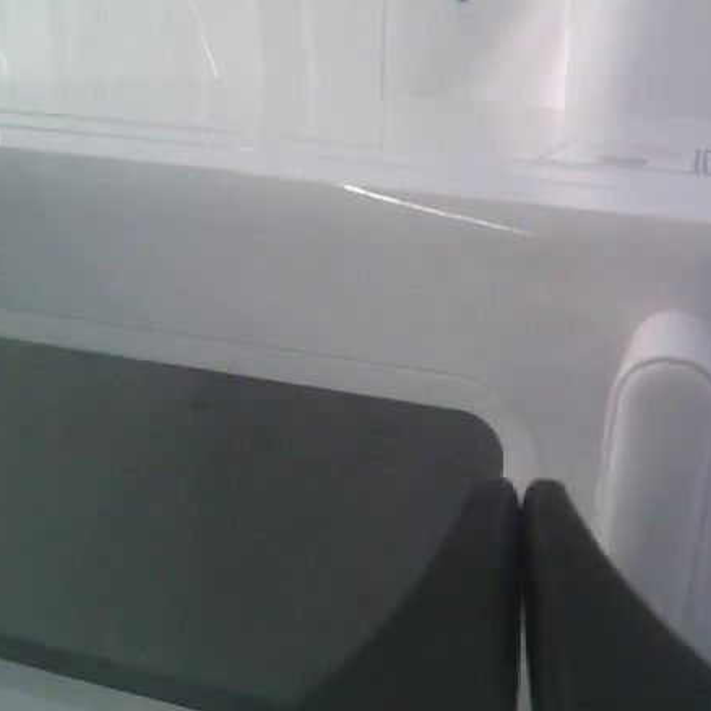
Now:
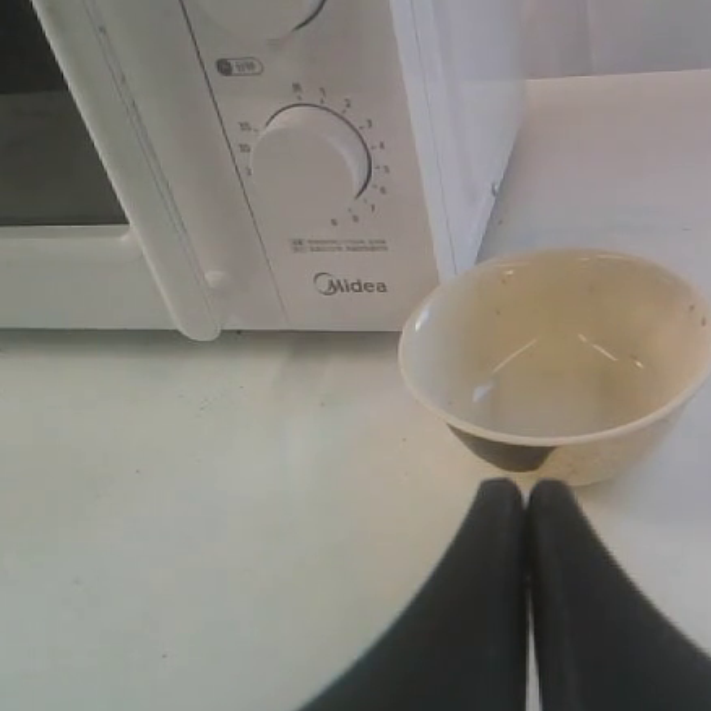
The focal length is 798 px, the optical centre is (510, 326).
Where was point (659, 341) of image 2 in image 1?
out of view
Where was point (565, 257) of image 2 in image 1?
out of view
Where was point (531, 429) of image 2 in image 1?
out of view
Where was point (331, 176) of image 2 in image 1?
out of view
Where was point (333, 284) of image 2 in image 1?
out of view
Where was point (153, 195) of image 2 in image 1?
out of view
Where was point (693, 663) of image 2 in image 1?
on the gripper
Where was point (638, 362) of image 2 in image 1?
out of view
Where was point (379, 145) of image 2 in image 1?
out of view
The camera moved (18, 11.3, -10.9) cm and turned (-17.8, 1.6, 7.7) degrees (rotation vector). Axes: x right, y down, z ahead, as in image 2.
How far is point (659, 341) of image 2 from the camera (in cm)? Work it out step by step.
In image 1: out of view, so can't triangulate
Depth ≈ 35.5 cm
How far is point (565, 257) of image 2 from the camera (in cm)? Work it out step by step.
In image 1: out of view, so can't triangulate
Depth ≈ 36.7 cm
